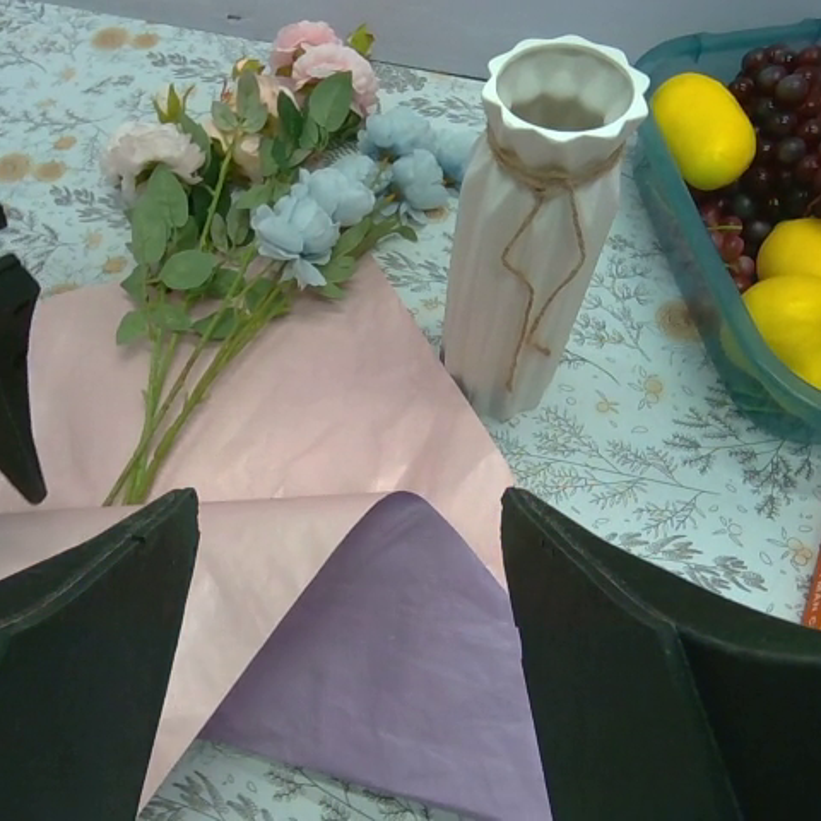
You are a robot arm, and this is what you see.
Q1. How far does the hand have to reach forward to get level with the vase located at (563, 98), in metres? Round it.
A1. roughly 0.24 m

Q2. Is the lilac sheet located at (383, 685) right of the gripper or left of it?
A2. right

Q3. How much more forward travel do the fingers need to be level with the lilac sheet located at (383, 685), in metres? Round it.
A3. roughly 0.04 m

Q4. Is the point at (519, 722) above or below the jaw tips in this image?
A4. below

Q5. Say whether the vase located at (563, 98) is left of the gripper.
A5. no

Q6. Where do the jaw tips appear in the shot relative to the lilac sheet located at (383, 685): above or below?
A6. above

